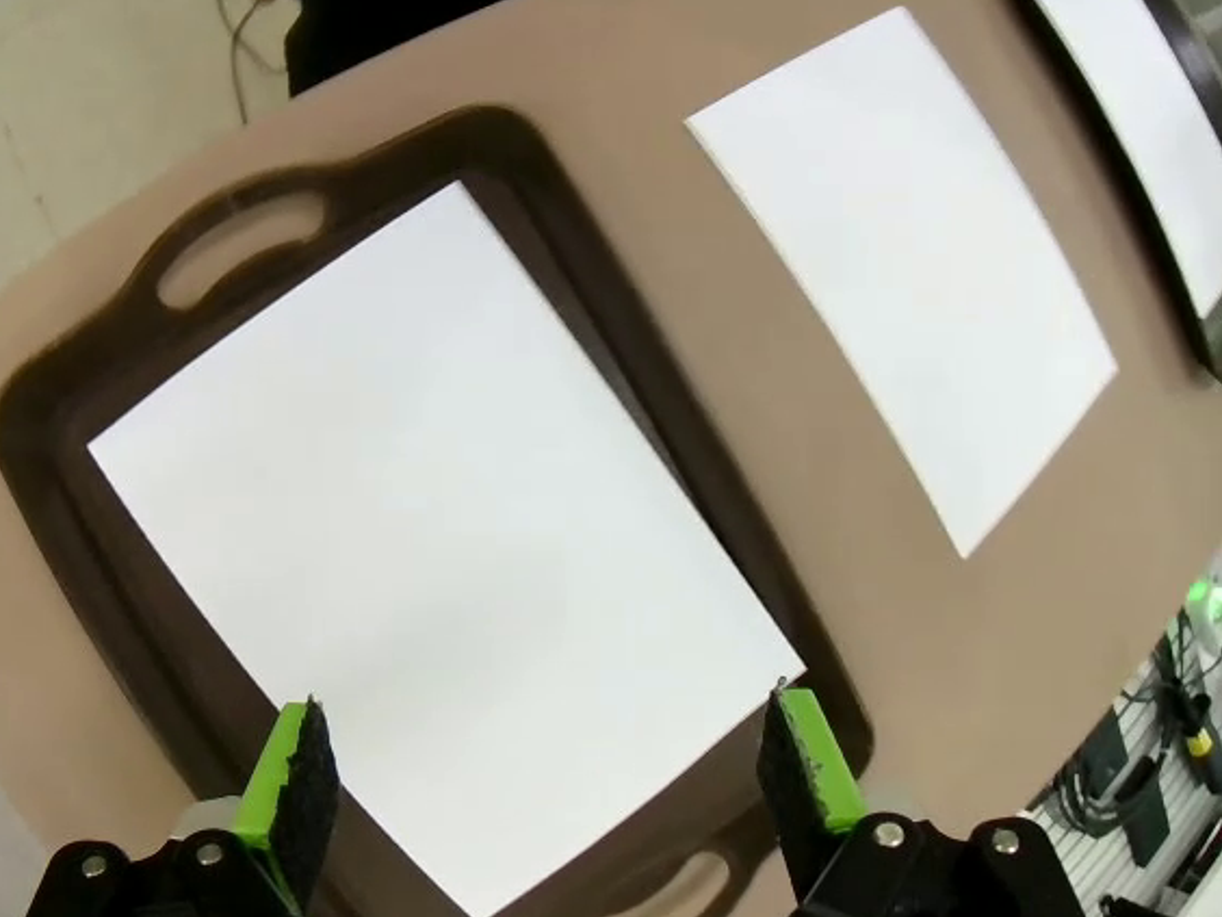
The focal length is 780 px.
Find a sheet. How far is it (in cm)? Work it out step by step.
Position in the image: (397, 488)
Edge pixels: (267, 693), (635, 428)
Span in pixels = √((635 − 267)² + (693 − 428)²) = 453 px
True span ≈ 21.0 cm
Depth = focal length × true span ÷ span in pixels = 780 × 21.0 ÷ 453 = 36.2 cm
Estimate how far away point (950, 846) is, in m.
0.093
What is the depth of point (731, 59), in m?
0.387
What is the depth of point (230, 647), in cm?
33.0
